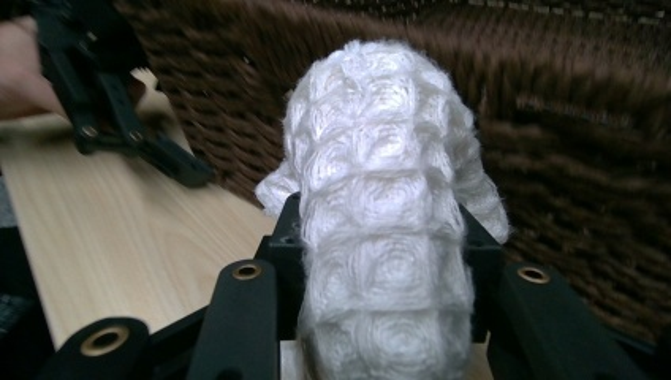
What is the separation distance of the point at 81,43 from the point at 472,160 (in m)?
0.229

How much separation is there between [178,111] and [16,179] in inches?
6.39

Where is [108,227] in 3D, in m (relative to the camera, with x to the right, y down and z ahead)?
(-0.143, 0.023, 0.215)

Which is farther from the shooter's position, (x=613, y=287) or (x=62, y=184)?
(x=62, y=184)

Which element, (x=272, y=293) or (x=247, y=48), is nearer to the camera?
(x=272, y=293)

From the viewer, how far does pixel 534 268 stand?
0.230 ft

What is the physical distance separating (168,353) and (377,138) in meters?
0.056

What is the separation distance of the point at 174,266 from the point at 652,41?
0.435 metres

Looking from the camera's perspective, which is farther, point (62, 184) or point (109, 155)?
point (109, 155)

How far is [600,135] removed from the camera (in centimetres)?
7.5

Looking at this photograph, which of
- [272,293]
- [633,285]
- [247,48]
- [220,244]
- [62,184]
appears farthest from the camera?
[62,184]

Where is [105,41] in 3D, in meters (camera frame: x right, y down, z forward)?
(-0.139, -0.090, 0.206)

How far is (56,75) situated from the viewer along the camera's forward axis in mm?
194

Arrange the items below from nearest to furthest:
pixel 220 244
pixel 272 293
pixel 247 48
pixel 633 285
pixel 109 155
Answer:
pixel 272 293
pixel 633 285
pixel 247 48
pixel 220 244
pixel 109 155

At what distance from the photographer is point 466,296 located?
0.213 ft

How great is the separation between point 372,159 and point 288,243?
2.6 centimetres

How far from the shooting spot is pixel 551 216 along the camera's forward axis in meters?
0.101

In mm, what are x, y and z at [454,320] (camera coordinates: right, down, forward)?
(22, 24, 62)

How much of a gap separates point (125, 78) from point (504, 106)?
0.229 m

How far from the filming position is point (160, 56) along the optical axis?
17.1cm

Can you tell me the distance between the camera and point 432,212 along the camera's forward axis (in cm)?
6.4

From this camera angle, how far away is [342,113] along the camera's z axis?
7.4 cm

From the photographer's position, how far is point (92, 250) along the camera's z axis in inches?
8.01
